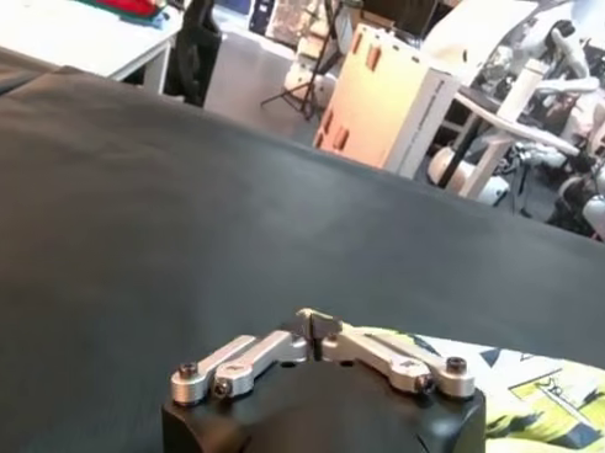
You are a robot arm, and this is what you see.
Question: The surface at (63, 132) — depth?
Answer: About 34.1 centimeters.

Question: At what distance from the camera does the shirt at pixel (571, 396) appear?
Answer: It's roughly 25.8 centimeters from the lens.

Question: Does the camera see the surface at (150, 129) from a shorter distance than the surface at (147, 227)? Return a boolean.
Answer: false

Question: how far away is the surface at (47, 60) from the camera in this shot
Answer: 45.6 centimeters or so.

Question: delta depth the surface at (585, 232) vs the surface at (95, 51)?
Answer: 147.9 centimeters farther.

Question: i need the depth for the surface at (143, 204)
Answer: That's 30.0 centimeters.

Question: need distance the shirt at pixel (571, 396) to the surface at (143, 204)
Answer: About 31.8 centimeters apart.

